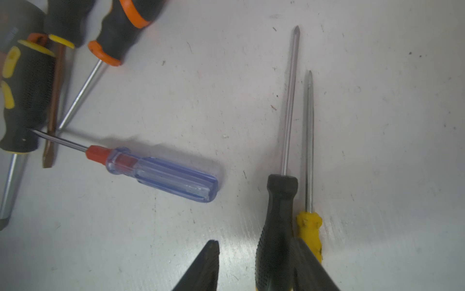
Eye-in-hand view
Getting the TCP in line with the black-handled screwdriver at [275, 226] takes 1.9 centimetres right and 0.6 centimetres up.
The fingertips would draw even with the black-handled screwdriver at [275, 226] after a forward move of 0.6 centimetres.
